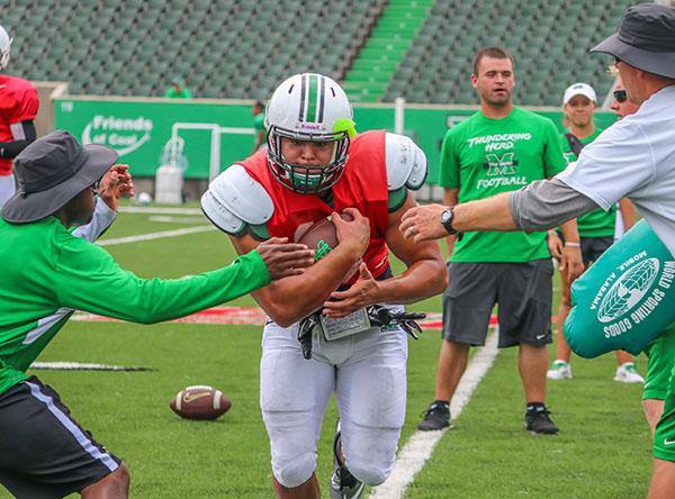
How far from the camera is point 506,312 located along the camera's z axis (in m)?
14.4

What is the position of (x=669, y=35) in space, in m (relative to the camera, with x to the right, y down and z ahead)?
(0.98, -0.63, 7.96)

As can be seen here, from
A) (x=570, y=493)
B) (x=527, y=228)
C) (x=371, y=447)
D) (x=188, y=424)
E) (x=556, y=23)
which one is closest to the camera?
(x=527, y=228)

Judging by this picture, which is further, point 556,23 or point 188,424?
point 556,23

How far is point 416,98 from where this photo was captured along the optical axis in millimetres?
50625

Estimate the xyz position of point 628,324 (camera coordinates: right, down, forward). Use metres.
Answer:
(0.93, 0.24, 8.66)

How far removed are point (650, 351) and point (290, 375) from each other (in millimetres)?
1307

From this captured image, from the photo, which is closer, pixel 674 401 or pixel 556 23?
pixel 674 401

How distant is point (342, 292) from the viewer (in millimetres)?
9023

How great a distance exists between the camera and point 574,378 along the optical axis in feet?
56.6

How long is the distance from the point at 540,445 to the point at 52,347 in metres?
6.19

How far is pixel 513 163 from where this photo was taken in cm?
1426

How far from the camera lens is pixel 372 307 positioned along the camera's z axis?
9586 millimetres

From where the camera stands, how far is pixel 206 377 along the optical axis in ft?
55.1

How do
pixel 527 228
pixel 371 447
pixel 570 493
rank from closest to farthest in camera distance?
pixel 527 228
pixel 371 447
pixel 570 493

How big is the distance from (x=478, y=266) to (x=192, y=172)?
33741 millimetres

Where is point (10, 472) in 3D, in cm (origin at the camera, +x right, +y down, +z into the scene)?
(-98, 67, 813)

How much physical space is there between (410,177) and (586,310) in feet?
2.84

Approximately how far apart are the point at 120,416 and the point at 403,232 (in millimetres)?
5810

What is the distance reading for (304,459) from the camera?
9492mm

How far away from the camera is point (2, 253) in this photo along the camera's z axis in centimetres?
793

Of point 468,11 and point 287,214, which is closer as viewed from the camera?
point 287,214

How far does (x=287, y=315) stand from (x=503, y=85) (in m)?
5.66
